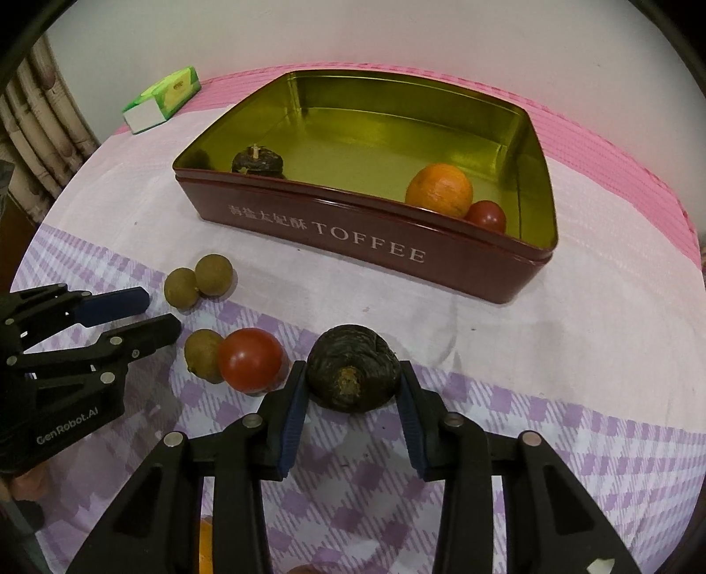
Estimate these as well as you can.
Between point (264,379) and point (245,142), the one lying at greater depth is point (245,142).
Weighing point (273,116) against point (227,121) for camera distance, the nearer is point (227,121).
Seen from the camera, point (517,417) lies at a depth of 11 cm.
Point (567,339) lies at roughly 13 cm from the camera.
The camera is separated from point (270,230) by 16 cm.
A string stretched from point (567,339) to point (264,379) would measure 17 cm.
